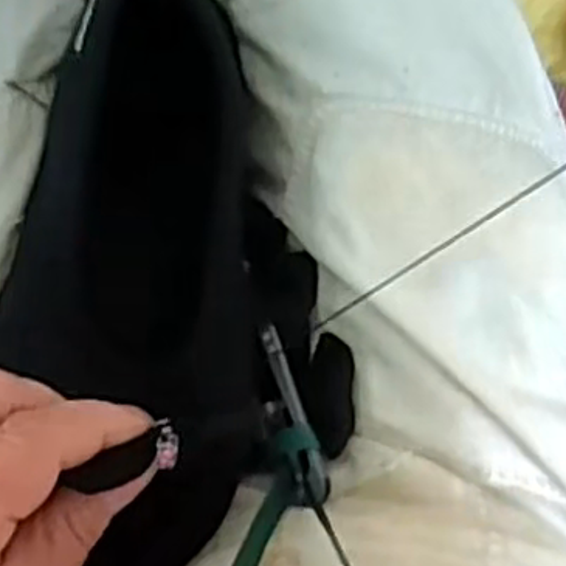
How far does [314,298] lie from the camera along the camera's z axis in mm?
399

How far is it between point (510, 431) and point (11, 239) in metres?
0.200

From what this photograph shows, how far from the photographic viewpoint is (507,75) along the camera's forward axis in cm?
38.2

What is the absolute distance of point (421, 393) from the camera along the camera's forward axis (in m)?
0.383

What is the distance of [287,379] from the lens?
38.9cm

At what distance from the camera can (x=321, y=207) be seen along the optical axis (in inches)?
14.94

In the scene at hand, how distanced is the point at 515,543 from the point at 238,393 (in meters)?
0.115

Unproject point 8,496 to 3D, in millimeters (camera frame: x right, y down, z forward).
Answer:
(-73, 57, 275)

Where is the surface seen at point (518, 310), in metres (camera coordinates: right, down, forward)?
(0.090, 0.011, 0.377)

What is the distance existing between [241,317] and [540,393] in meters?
0.117

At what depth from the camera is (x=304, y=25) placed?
14.65 inches

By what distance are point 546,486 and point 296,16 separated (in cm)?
20.3

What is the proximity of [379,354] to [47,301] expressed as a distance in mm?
126

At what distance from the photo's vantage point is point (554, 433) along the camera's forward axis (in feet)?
1.237

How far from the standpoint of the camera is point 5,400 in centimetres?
29.7

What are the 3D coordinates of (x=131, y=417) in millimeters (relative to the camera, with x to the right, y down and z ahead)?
(-47, 41, 314)

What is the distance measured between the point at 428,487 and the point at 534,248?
0.323 feet

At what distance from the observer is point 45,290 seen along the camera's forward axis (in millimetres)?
352
